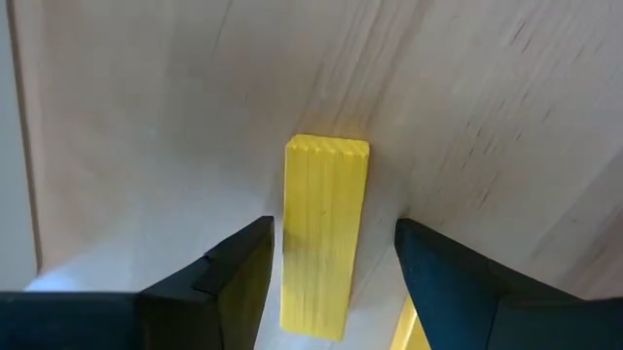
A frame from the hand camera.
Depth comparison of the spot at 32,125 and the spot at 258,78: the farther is the spot at 32,125.
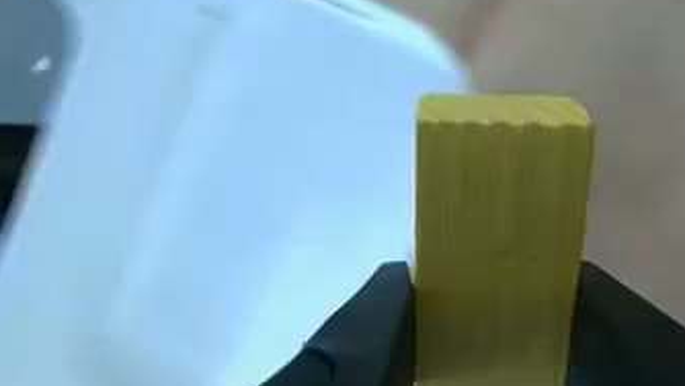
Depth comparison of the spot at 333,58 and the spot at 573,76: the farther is the spot at 333,58.
